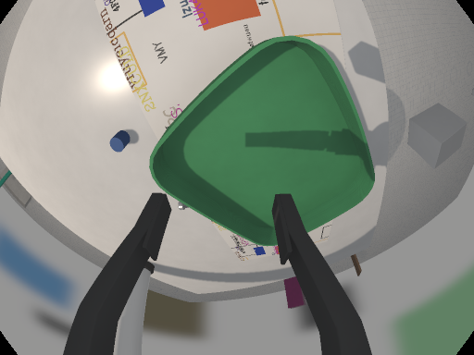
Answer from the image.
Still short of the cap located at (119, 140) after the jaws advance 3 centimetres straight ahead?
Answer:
yes
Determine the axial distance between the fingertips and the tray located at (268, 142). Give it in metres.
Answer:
Something like 0.088 metres.
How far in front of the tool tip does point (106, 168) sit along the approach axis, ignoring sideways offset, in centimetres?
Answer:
8.6 centimetres forward.
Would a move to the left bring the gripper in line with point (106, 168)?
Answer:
yes
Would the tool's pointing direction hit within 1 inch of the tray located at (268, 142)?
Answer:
no
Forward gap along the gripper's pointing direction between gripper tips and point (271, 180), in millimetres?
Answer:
90 millimetres from the fingertips.
